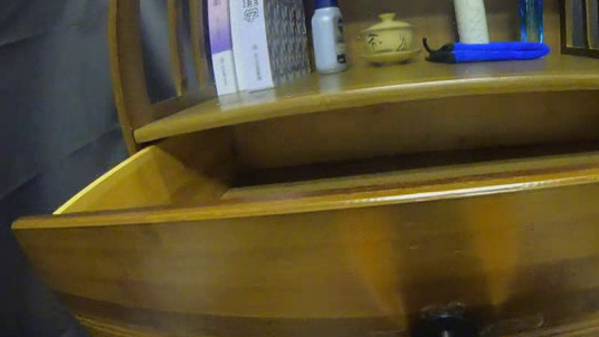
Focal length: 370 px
Is the blue cloth at <488, 51> nearer than 20 centimeters to the camera or not? Write 1 for yes and 0 for no.
0
Is the countertop stand boxed books at <255, 5> nearer than 20 centimeters to the camera or not? Write 1 for yes and 0 for no.
0
Is the small white bottle at <329, 32> nearer than 97 centimeters to the camera or not? Write 1 for yes and 0 for no.
1
Is the lidded ceramic pot at <388, 39> nearer than 100 centimeters to the camera or not? Write 1 for yes and 0 for no.
1
Is the countertop shelf at <422, 83> nearer than 10 centimeters to the camera or not? Write 1 for yes and 0 for no.
0
Is the blue bottle at <530, 11> nearer than 20 centimeters to the camera or not? Write 1 for yes and 0 for no.
0
How far is the small white bottle at <329, 32> from the lidded ceramic pot at <388, 39> in cm? Tell me briefly.
7.8 centimeters or so.
From where the camera sits, does the surface at <402, 206> lie nearer than the surface at <576, 13>? Write 1 for yes and 0 for no.
1
